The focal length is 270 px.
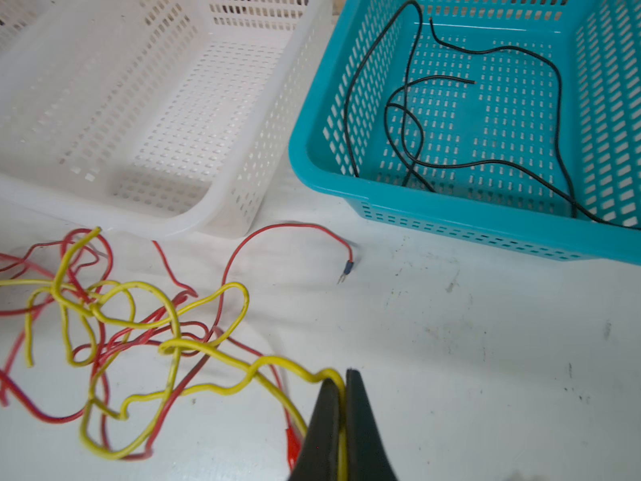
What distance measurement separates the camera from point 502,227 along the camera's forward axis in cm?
13.5

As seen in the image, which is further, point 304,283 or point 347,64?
point 304,283

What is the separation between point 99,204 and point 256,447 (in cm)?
19.7

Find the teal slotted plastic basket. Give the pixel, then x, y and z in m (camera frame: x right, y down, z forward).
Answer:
[489, 221], at (0.090, -0.010, 0.137)

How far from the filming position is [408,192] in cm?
14.9

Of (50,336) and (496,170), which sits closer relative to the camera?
(496,170)

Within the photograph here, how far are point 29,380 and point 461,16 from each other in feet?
1.921

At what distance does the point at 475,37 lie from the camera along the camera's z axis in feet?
1.055

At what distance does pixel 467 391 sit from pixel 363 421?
0.174 metres

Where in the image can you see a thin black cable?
(463, 165)

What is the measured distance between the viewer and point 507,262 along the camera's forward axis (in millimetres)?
225

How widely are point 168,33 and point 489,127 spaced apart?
0.413m

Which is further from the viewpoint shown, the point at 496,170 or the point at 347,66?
the point at 496,170

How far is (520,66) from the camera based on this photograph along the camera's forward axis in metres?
0.294

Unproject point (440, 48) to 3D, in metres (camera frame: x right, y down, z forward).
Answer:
(0.154, -0.229, 0.326)

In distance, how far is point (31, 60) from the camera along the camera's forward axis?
0.271m

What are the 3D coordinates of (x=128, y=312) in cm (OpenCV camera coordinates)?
(-18.1, 6.4, 27.4)

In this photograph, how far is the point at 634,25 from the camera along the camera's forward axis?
209 mm

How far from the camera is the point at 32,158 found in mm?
279
